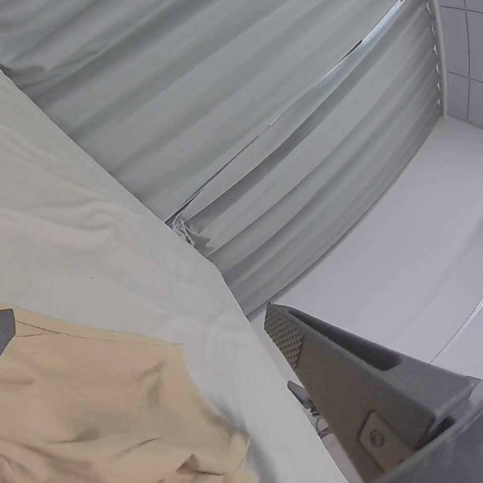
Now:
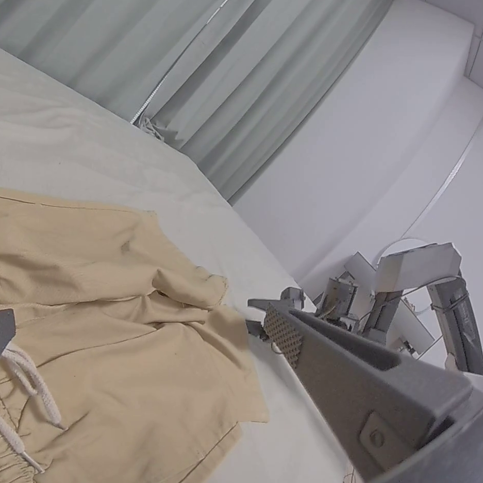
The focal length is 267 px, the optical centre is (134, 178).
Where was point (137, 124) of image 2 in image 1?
[170, 224]
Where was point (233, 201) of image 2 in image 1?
[253, 317]
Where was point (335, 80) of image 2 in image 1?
[374, 202]
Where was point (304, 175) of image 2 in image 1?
[331, 298]
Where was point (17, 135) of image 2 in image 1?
[53, 235]
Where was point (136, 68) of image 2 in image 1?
[182, 170]
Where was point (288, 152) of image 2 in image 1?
[318, 273]
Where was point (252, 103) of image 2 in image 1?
[289, 220]
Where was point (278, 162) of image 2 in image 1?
[305, 282]
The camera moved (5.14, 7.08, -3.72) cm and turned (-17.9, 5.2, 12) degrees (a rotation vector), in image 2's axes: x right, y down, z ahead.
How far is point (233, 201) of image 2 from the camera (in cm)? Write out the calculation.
Match in image 1: (253, 317)
Lens distortion: too large to triangulate
Depth by eye ≈ 226.6 cm
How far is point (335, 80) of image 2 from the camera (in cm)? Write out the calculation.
Match in image 1: (374, 202)
Lens distortion: too large to triangulate
Depth by eye ≈ 184.8 cm
